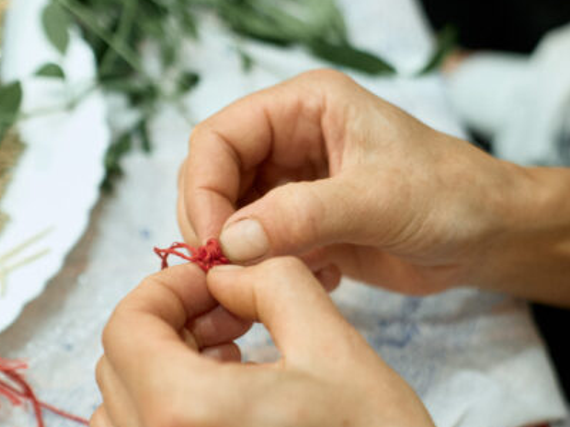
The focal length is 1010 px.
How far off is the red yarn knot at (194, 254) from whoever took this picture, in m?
~0.356m

